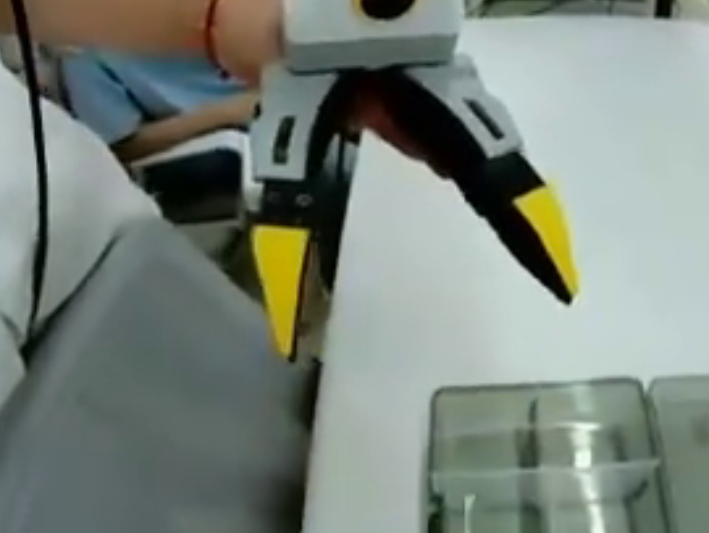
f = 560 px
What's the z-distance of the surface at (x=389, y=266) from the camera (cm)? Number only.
42.5
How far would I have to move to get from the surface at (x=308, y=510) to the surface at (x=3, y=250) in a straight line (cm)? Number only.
21.8
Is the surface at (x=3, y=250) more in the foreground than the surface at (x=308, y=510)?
Yes.
